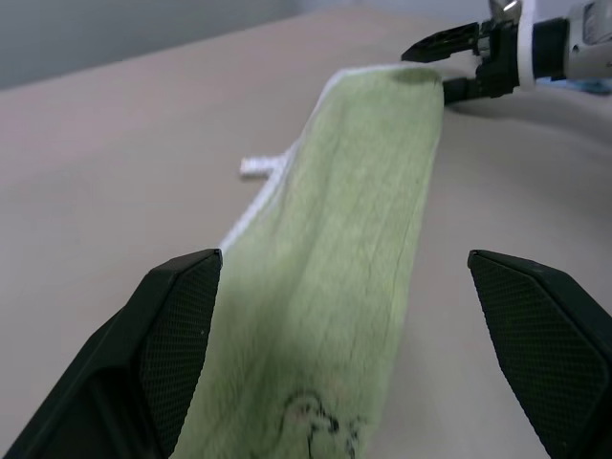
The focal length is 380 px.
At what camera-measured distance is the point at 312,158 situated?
27.2cm

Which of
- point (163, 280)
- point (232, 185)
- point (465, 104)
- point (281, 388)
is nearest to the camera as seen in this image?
point (163, 280)

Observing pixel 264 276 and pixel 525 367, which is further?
pixel 264 276

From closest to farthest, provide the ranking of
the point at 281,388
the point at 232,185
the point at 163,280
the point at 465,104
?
the point at 163,280 < the point at 281,388 < the point at 232,185 < the point at 465,104

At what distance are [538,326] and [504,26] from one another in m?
0.331

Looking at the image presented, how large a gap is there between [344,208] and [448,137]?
139 millimetres

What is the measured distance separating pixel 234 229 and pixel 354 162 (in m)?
0.107

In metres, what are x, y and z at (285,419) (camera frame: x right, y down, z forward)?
(-0.008, 0.075, 0.149)

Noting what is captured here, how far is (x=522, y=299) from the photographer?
0.079 m

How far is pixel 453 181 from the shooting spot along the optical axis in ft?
0.897

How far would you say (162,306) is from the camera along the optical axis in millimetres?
68

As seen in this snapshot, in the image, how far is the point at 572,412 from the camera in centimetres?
6.5

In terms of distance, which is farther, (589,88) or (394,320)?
(589,88)

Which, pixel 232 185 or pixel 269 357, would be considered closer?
pixel 269 357

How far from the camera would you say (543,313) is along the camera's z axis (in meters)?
0.072

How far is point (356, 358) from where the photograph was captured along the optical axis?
0.169 metres

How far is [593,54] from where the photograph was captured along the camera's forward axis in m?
0.286

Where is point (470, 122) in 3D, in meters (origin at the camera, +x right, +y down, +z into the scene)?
(0.149, -0.098, 0.339)

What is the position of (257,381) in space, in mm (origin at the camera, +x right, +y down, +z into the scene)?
(-21, 64, 160)

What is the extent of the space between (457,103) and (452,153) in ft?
0.310

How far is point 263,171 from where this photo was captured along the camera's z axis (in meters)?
0.270

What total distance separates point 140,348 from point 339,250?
0.162 m

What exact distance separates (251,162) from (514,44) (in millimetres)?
242
